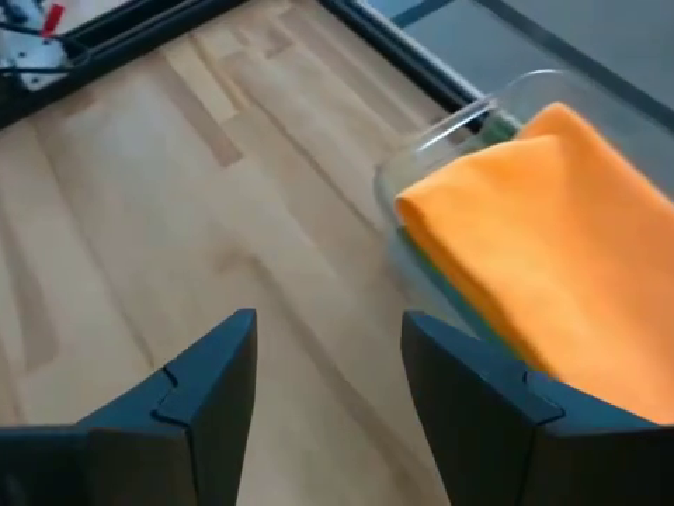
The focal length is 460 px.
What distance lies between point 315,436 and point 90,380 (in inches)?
7.14

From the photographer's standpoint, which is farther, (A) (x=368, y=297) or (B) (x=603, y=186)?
(A) (x=368, y=297)

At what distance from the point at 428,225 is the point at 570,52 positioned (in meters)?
1.727

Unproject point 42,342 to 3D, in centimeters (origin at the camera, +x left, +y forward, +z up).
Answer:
(24.4, 35.7, -7.4)

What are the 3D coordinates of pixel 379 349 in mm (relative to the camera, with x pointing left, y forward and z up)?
(-31, 348, -72)

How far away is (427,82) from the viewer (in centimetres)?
45.5

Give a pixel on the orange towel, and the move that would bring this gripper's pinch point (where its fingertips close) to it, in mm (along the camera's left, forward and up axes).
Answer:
(582, 267), offset (-151, 188, 9)

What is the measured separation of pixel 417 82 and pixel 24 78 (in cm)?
41.3

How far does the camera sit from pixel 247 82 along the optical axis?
0.481 meters

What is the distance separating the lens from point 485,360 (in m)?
0.082

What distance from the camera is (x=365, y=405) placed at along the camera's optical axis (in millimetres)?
330

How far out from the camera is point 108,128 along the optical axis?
1.513 ft

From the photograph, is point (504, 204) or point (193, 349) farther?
point (504, 204)

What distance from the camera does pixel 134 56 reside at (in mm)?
507

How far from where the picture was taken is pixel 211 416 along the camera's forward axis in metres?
0.063

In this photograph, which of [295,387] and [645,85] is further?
[645,85]

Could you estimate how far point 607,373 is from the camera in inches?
10.25

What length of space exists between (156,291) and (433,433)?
329 millimetres
